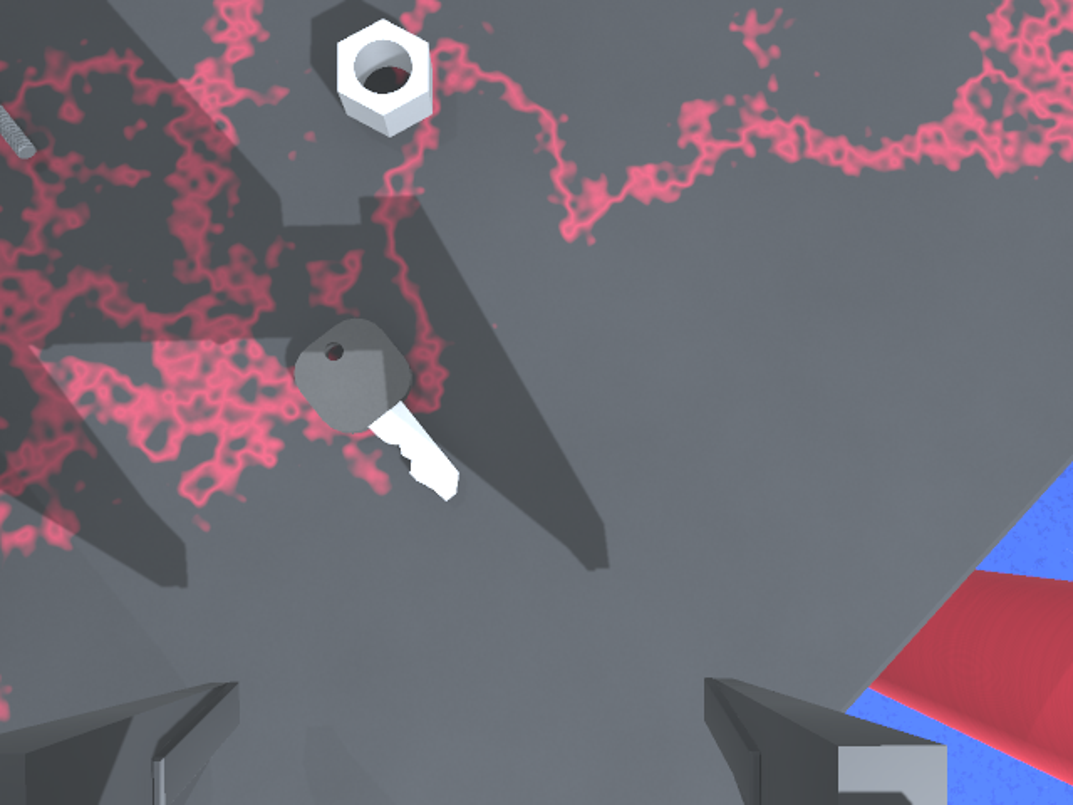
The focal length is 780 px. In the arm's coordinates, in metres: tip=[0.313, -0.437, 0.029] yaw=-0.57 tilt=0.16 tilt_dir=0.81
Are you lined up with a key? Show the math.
Key: at (371, 396)
Spot straight below the gripper: (477, 674)
Gap right in the picture ≈ -0.022 m
Gap up in the picture ≈ 0.057 m
Picture right, in the arm's axes = (cos(yaw), sin(yaw)) = (cos(-0.57), sin(-0.57)) = (0.842, -0.540)
Picture up, in the arm's axes = (-sin(yaw), cos(yaw)) = (0.540, 0.842)
Move = gap right × picture right + gap up × picture up = -0.022 × (0.842, -0.540) + 0.057 × (0.540, 0.842) = (0.012, 0.060) m
New position = tip + move = (0.313, -0.437) + (0.012, 0.060) = (0.325, -0.377) m
Distance to move = √(0.012² + 0.060²) = 0.061 m
Lined up (within 0.02 m)? 0.061 ≥ 0.02, so no
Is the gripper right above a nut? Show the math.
Nut: at (378, 56)
Spot straight below the gripper: (477, 674)
Gap right in the picture ≈ -0.023 m
Gap up in the picture ≈ 0.134 m
Picture right, in the arm's axes = (cos(yaw), sin(yaw)) = (cos(-0.57), sin(-0.57)) = (0.842, -0.540)
Picture up, in the arm's axes = (-sin(yaw), cos(yaw)) = (0.540, 0.842)
Move = gap right × picture right + gap up × picture up = -0.023 × (0.842, -0.540) + 0.134 × (0.540, 0.842) = (0.053, 0.125) m
New position = tip + move = (0.313, -0.437) + (0.053, 0.125) = (0.366, -0.312) m
Distance to move = √(0.053² + 0.125²) = 0.136 m
Lined up (within 0.02 m)? 0.136 ≥ 0.02, so no
